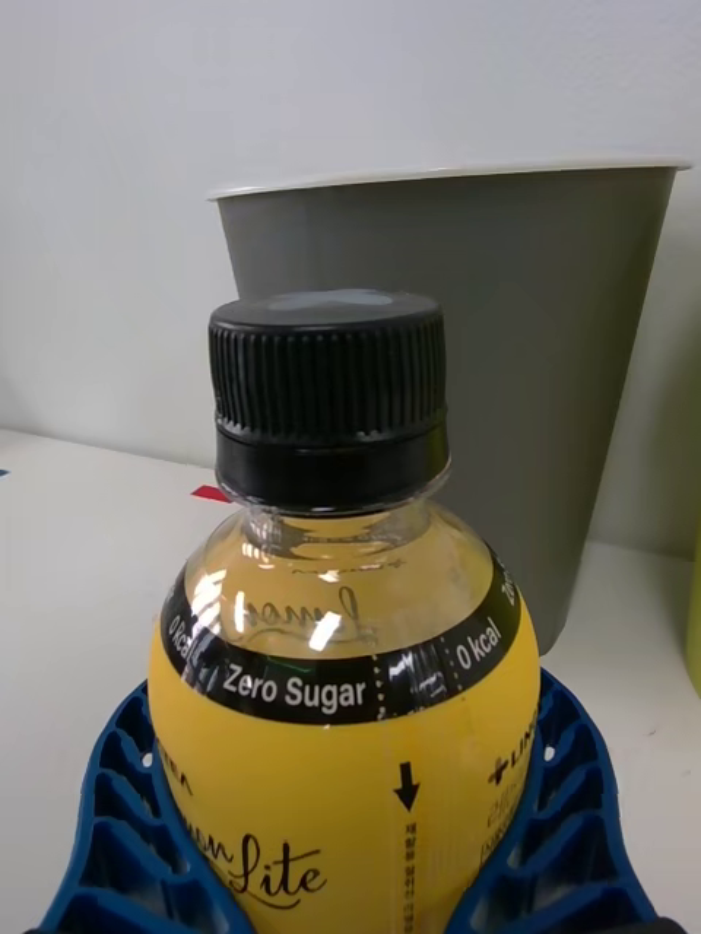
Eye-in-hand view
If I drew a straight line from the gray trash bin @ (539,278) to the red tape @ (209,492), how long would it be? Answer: Around 36.7 centimetres.
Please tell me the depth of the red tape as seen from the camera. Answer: Approximately 49.6 centimetres.
